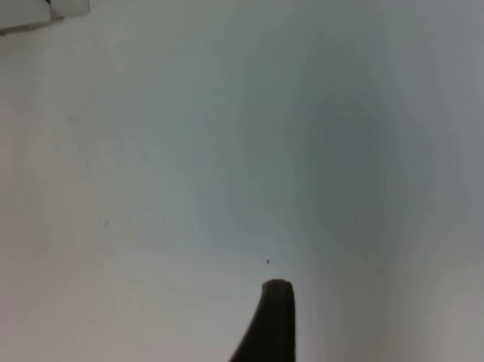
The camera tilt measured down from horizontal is 81 degrees.
